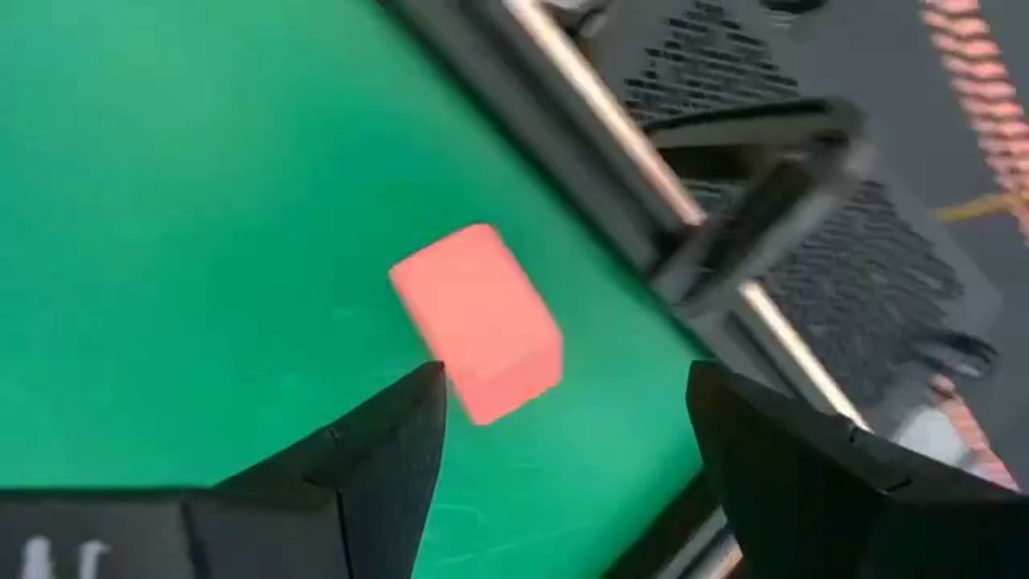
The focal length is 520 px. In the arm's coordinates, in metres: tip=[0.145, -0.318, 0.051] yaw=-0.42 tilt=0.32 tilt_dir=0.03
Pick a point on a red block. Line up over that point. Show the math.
Red block: at (478, 324)
Spot straight below the gripper: (529, 343)
Offset right in the image ≈ -0.012 m
Offset up in the image ≈ 0.005 m
Image right, in the arm's axes = (cos(yaw), sin(yaw)) = (cos(-0.42), sin(-0.42)) = (0.913, -0.408)
Image up, in the arm's axes = (-sin(yaw), cos(yaw)) = (0.408, 0.913)
Move = offset right × image right + offset up × image up = -0.012 × (0.913, -0.408) + 0.005 × (0.408, 0.913) = (-0.009, 0.009) m
Goal = tip + move = (0.145, -0.318) + (-0.009, 0.009) = (0.136, -0.309) m
Distance to move = √((-0.009)² + 0.009²) = 0.013 m
Lined up already (within 0.02 m)? 0.013 < 0.02, so yes
